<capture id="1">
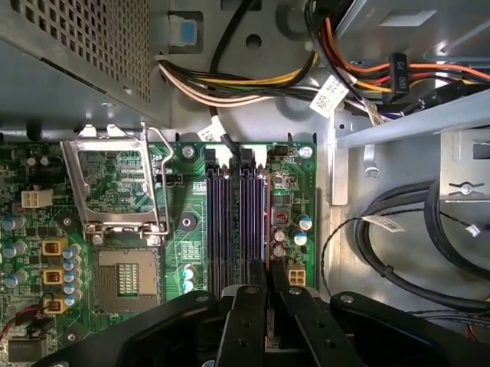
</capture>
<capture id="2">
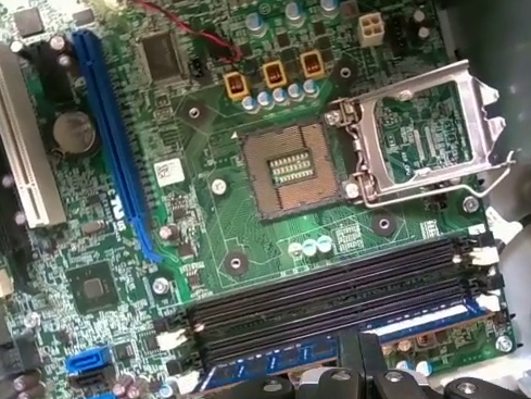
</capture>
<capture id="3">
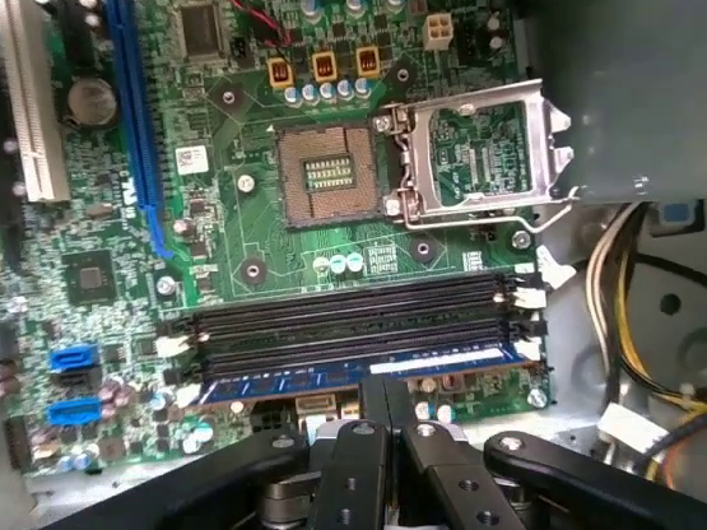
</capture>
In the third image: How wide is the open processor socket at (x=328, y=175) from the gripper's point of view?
Measured across, the open processor socket at (x=328, y=175) comes to 4.0 centimeters.
